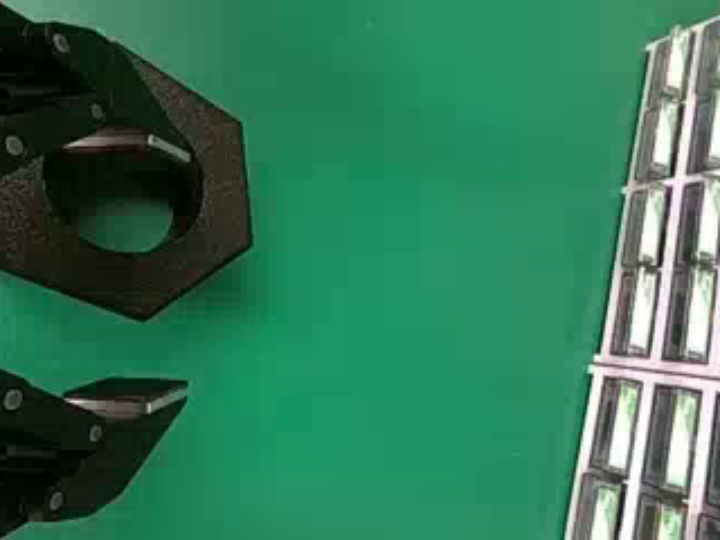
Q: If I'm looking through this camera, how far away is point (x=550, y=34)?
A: about 397 mm
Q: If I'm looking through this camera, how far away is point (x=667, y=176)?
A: about 398 mm
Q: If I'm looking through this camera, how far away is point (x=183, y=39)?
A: about 282 mm
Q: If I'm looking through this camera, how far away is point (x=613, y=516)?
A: about 338 mm
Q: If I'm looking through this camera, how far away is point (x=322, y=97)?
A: about 318 mm
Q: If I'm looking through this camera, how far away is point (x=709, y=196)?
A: about 359 mm
